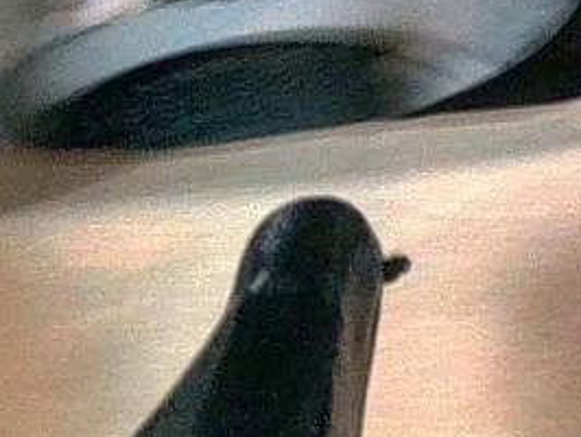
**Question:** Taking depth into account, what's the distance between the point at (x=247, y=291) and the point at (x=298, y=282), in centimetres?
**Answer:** Just about 0.5 centimetres.

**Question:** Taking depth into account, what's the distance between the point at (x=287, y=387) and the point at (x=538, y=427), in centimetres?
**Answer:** Just about 37.1 centimetres.

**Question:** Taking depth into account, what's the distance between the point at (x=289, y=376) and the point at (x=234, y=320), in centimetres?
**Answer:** Just about 1.1 centimetres.

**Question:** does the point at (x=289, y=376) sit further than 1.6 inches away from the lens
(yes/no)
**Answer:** Yes.

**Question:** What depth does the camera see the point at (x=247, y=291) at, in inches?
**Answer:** The depth is 3.2 inches.

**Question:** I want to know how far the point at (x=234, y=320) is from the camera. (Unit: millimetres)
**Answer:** The point at (x=234, y=320) sits about 77 millimetres away.

